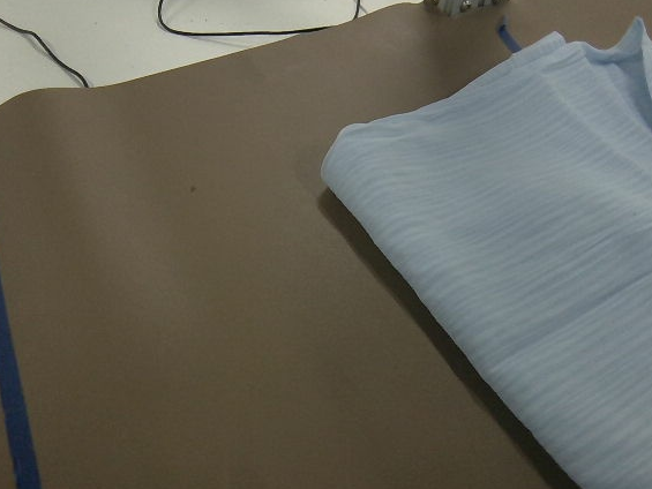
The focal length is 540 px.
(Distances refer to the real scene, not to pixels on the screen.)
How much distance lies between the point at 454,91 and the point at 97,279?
0.909 ft

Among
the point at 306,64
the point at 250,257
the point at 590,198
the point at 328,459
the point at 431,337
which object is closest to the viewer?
the point at 328,459

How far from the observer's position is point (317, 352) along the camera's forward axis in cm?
27.3

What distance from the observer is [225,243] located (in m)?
0.309

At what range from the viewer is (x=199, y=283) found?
29.3 cm

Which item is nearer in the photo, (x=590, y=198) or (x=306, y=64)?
(x=590, y=198)

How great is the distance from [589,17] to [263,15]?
0.344 metres

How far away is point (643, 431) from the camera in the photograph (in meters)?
0.254

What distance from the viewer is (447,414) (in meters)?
0.259

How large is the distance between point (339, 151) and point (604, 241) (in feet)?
0.532

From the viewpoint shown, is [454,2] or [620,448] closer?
[620,448]

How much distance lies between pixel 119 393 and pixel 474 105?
293 mm

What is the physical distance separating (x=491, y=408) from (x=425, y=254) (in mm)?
87

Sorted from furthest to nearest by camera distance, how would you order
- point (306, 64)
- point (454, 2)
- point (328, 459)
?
point (454, 2)
point (306, 64)
point (328, 459)

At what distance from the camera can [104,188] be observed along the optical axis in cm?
32.8

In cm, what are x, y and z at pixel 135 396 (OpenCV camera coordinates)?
(-9.1, 7.3, 25.5)

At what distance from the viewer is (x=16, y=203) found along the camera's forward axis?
0.318 metres

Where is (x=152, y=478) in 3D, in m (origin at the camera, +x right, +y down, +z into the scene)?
(-0.077, 0.103, 0.234)

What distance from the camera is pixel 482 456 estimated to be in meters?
0.249

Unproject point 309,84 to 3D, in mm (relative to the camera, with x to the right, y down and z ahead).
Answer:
(-12, -117, 394)

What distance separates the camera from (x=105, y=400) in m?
0.253

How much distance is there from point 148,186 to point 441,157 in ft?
0.613
